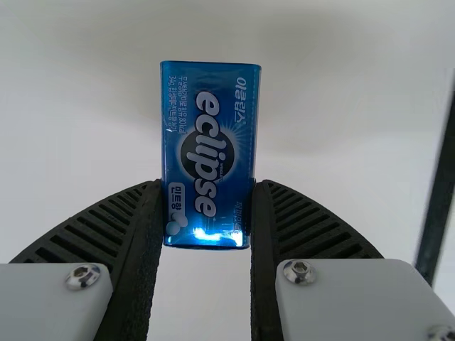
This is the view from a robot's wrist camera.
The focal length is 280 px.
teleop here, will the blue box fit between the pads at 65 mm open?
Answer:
Yes
